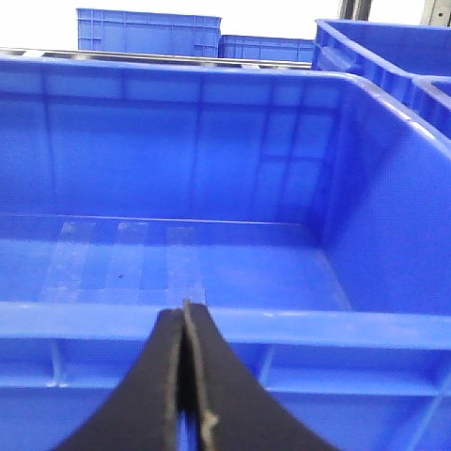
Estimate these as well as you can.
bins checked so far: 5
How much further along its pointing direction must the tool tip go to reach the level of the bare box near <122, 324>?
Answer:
0.6 in
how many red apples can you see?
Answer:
there are no red apples in view.
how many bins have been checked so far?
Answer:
5 bins
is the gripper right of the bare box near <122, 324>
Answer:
yes
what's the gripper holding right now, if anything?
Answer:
nothing, it's empty
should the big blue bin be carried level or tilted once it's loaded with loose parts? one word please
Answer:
level
